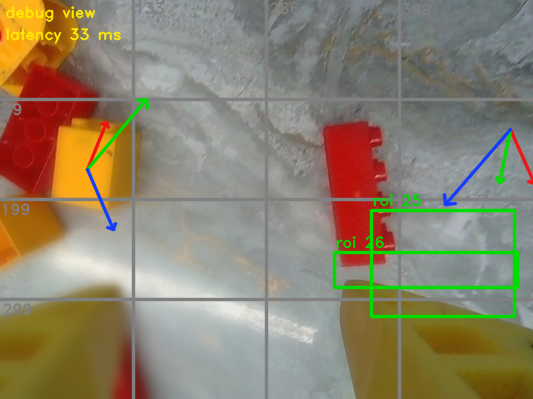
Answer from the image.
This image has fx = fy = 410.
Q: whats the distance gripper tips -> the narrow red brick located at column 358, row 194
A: about 103mm
